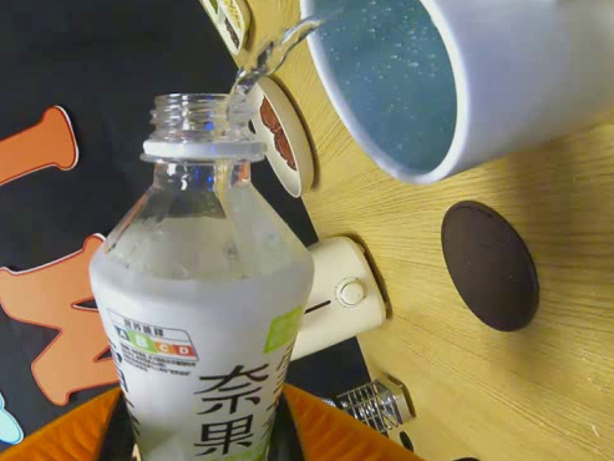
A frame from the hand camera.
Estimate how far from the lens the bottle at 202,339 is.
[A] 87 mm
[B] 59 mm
[A]
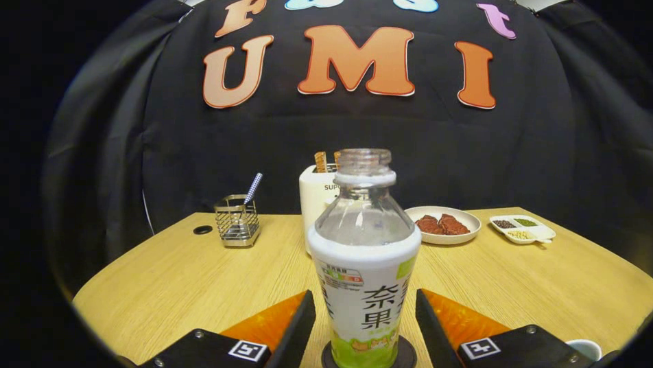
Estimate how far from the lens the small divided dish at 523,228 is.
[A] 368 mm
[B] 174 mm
[A]
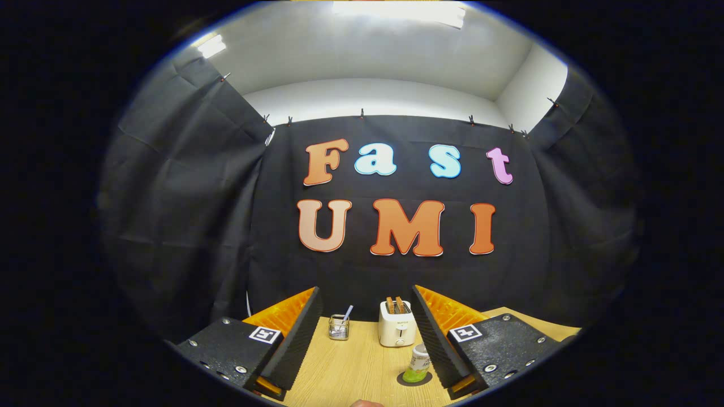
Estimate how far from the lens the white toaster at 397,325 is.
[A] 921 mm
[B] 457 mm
[B]
